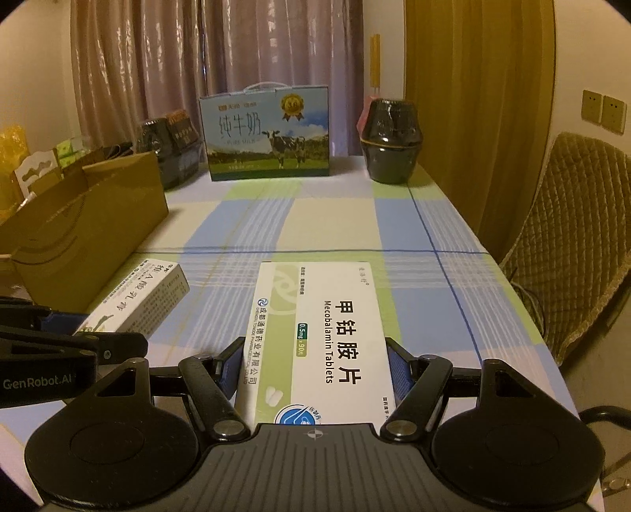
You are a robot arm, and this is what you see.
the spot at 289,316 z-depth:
5.5 in
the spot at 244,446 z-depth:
2.0 in
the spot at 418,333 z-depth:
10.7 in
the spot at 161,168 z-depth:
22.5 in
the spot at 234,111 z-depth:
21.0 in
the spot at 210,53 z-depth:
45.1 in
